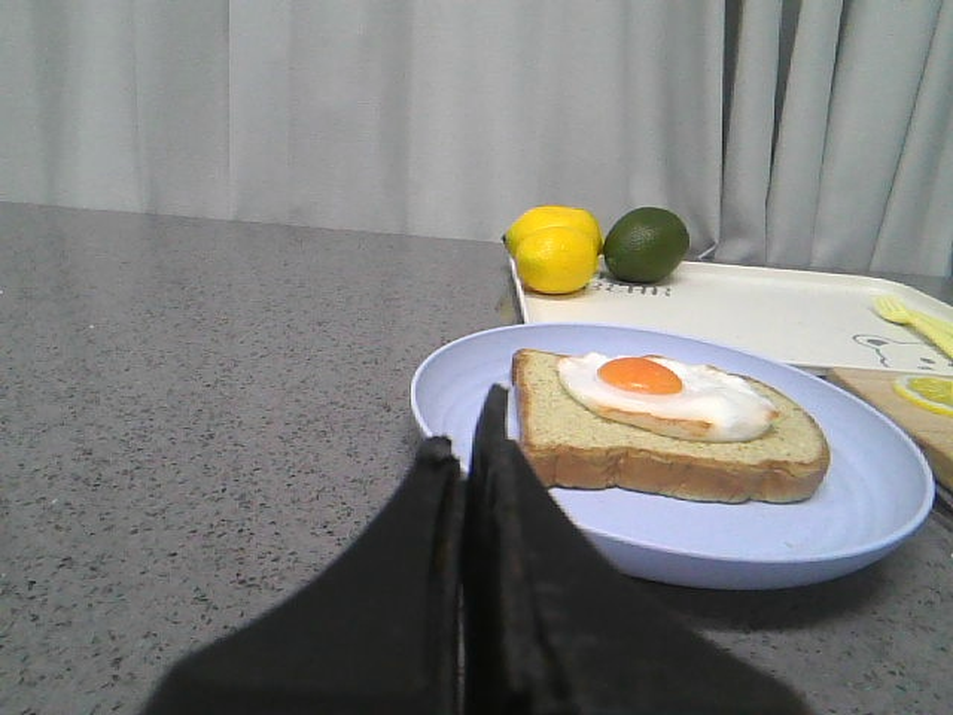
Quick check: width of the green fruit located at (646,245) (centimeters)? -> I'd put it at 7.4 centimeters.
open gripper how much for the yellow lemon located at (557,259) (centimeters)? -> Best guess: 6.8 centimeters.
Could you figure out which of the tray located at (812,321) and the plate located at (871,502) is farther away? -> The tray is the farther one.
